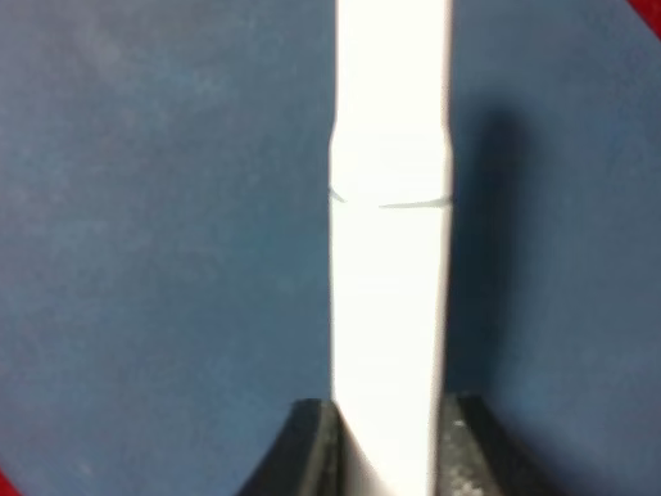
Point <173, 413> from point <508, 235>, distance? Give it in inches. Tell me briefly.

The estimated distance from point <508, 235> to point <173, 413> is 2.9 in.

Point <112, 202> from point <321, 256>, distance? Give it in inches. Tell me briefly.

The estimated distance from point <321, 256> to point <112, 202> is 1.7 in.

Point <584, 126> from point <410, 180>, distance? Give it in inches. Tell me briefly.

The estimated distance from point <410, 180> to point <584, 126> is 2.5 in.

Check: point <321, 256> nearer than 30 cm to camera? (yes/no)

Yes

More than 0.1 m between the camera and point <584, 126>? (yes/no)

Yes

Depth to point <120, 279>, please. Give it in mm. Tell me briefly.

Seen from the camera, point <120, 279> lies at a depth of 158 mm.

